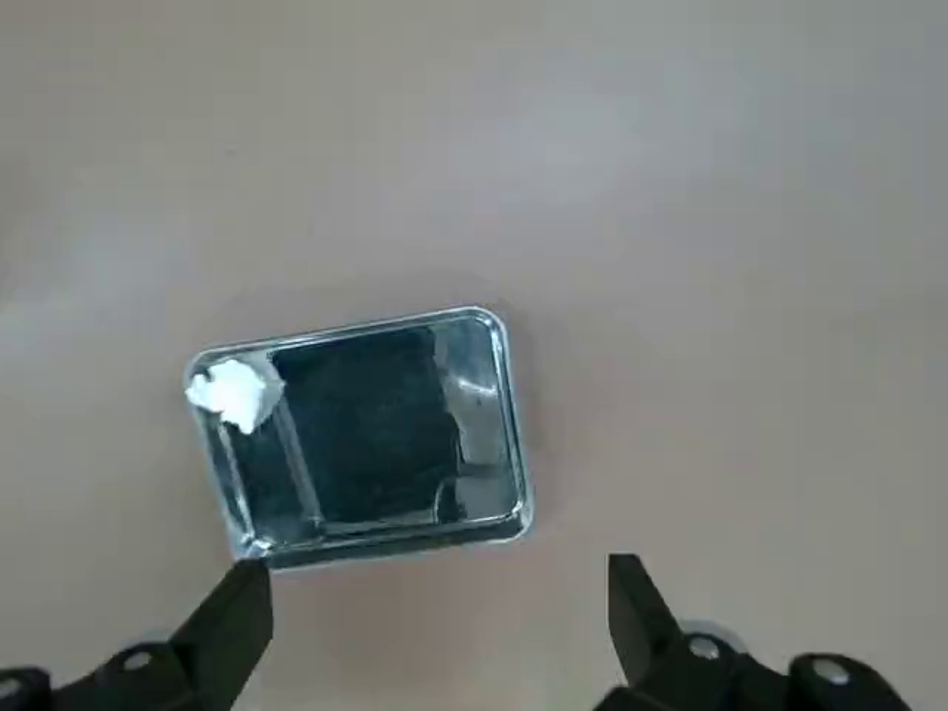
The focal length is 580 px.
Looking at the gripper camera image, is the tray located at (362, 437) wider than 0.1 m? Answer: yes
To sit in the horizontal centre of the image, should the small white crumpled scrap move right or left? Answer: right
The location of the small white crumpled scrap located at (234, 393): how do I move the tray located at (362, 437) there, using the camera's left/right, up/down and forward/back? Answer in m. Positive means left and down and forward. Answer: [0.105, -0.038, -0.006]
